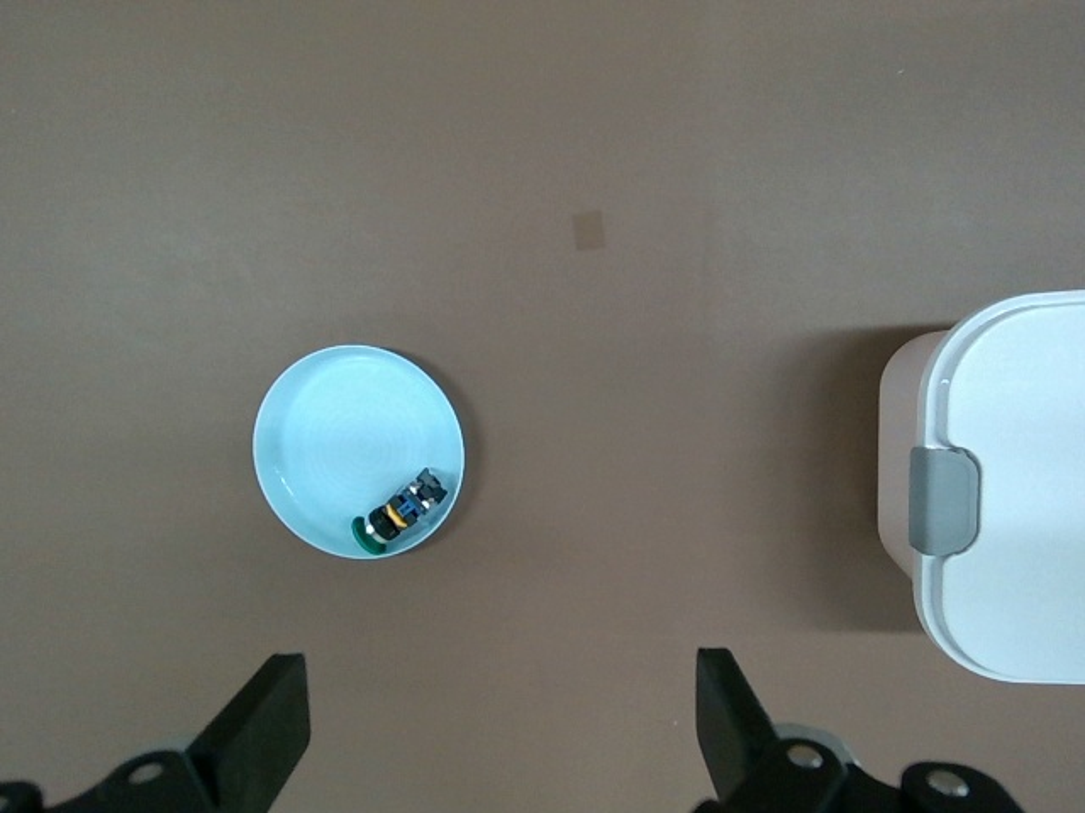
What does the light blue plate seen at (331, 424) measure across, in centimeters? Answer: 18.7 centimeters
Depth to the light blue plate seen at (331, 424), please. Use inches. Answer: 22.6 inches
